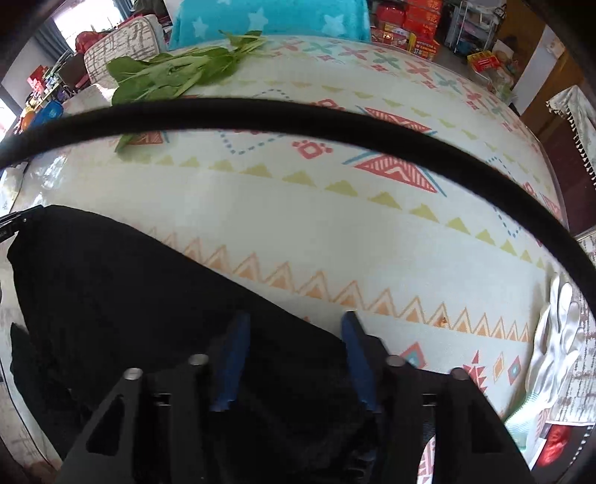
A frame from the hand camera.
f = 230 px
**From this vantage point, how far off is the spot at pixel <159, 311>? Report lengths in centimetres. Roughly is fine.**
12 cm

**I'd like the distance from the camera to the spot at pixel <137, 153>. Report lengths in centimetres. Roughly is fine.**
17 cm

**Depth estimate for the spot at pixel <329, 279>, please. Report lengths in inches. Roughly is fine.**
5 in

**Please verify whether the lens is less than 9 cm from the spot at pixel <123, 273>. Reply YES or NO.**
NO

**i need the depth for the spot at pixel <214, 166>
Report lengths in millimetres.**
158 mm

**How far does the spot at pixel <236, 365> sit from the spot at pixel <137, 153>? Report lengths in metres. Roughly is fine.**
0.22 m

